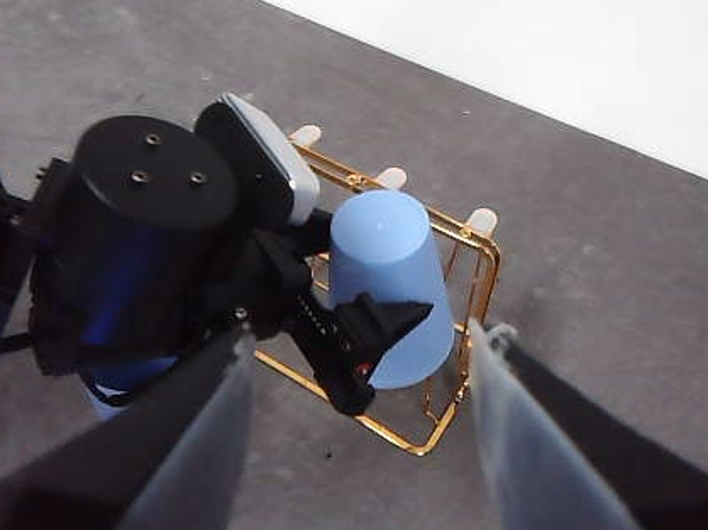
Determine the axial distance between the fingertips and the held cup @ (392, 276).
Answer: 18.4 cm.
how much do we shift the wrist sideways to center the fingers on the held cup @ (392, 276)
Answer: 0.7 cm right.
